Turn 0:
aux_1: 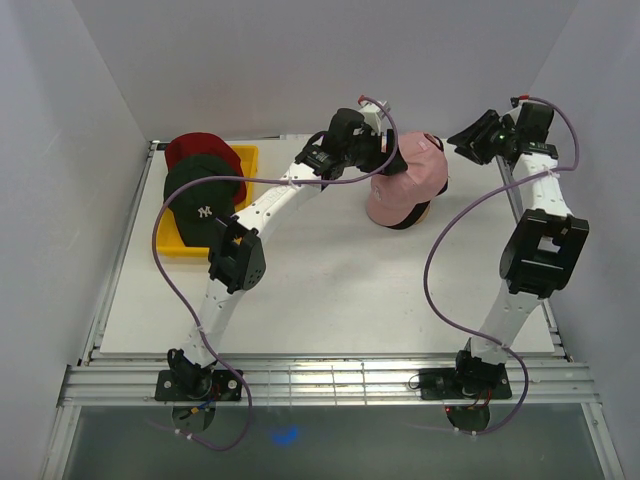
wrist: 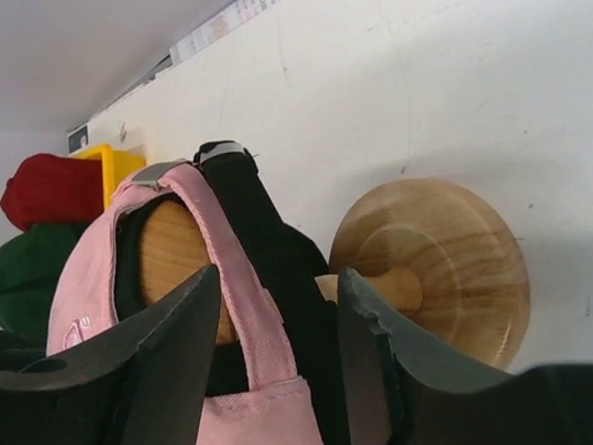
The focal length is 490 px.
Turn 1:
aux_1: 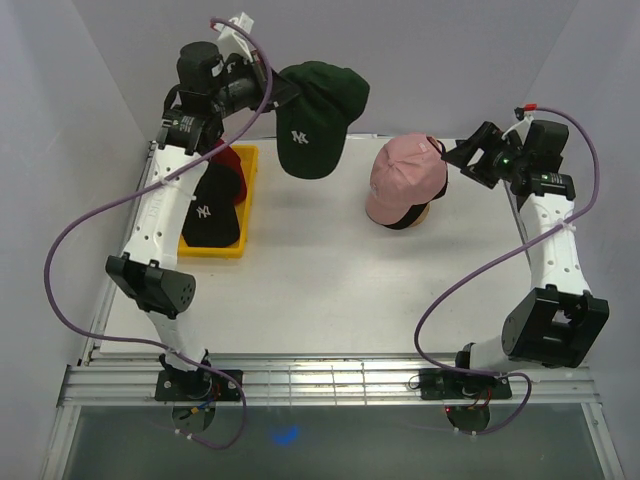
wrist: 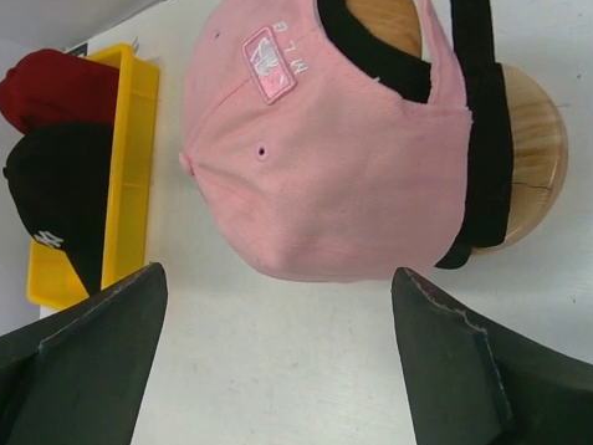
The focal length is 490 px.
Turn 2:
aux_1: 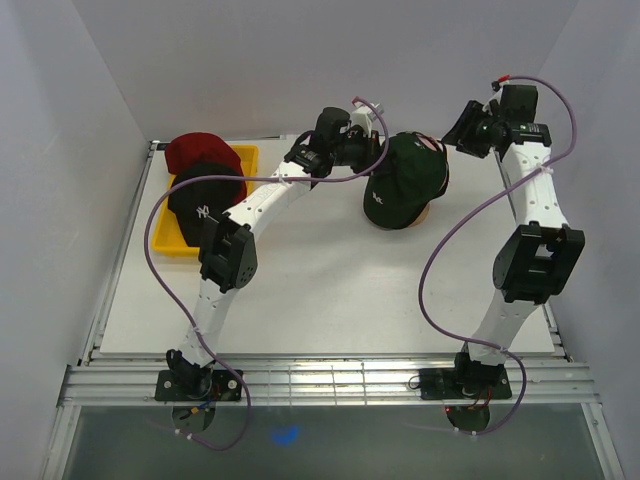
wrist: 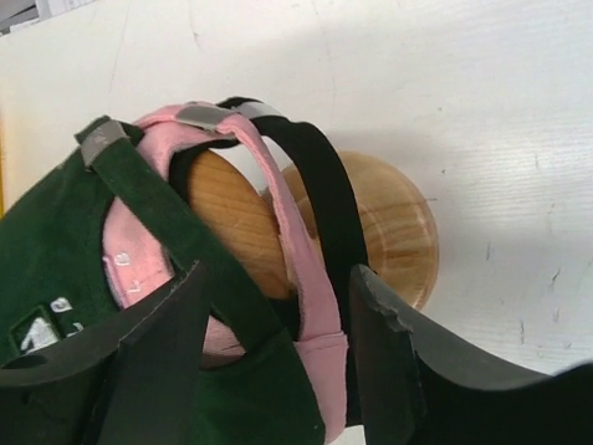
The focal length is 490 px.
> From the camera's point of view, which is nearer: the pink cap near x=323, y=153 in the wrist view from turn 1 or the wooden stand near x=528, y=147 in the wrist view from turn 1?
pink cap
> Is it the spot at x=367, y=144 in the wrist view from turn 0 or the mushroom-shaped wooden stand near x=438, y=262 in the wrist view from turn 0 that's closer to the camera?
mushroom-shaped wooden stand near x=438, y=262 in the wrist view from turn 0
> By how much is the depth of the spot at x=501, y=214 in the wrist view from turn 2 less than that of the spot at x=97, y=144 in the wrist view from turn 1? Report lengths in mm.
319
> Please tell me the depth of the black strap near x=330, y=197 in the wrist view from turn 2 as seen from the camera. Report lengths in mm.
187
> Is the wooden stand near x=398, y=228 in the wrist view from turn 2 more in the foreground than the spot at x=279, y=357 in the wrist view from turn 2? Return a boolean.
false
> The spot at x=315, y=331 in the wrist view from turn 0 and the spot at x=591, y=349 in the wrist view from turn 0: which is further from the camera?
spot at x=591, y=349 in the wrist view from turn 0
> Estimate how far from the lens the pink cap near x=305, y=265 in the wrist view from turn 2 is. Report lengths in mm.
185
